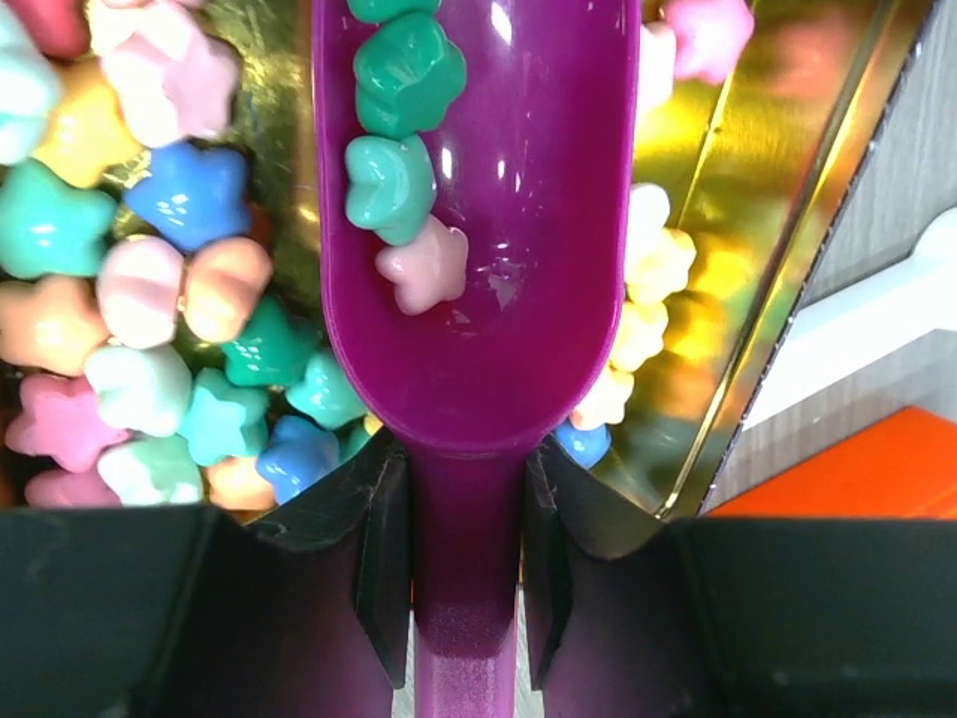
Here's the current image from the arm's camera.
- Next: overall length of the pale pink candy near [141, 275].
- About 2.2 cm.
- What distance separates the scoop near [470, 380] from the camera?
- Looks like 12.4 cm.
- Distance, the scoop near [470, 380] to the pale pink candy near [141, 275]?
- approx 6.9 cm
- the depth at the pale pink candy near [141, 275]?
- About 11.4 cm from the camera.
